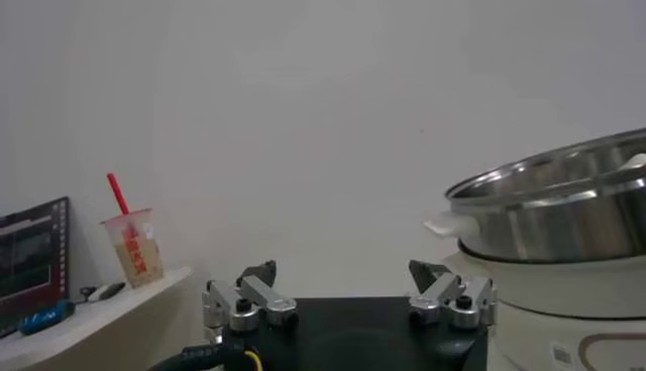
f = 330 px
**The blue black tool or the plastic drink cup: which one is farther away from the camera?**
Of the pair the blue black tool and the plastic drink cup, the one farther out is the plastic drink cup.

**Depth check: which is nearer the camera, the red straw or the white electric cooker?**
Between the red straw and the white electric cooker, the one that comes first in depth is the white electric cooker.

